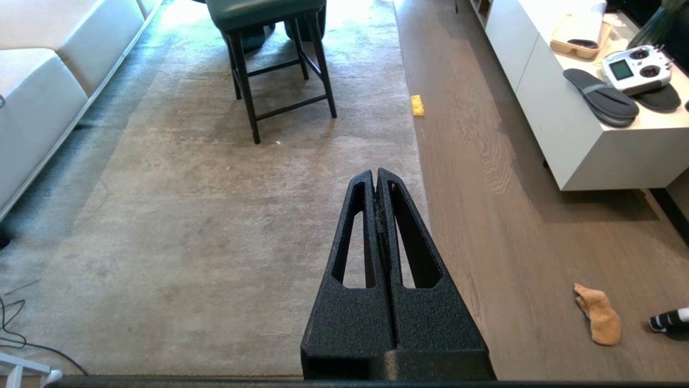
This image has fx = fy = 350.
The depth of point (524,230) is 130 cm.
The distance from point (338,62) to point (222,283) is 141 cm.
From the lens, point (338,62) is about 203 cm away.
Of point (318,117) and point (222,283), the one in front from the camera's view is point (222,283).
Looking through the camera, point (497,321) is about 110 cm away.
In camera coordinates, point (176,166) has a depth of 157 cm.
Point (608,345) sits 104 cm from the camera.
